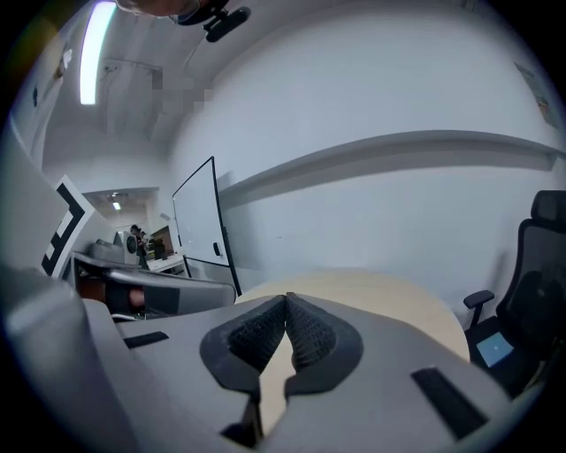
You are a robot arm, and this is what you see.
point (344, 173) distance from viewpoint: 811 millimetres.
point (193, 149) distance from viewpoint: 1700 millimetres.
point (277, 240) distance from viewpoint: 1198 millimetres.
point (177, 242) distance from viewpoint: 2594 millimetres.
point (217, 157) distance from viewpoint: 1316 millimetres.
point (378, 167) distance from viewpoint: 687 millimetres.
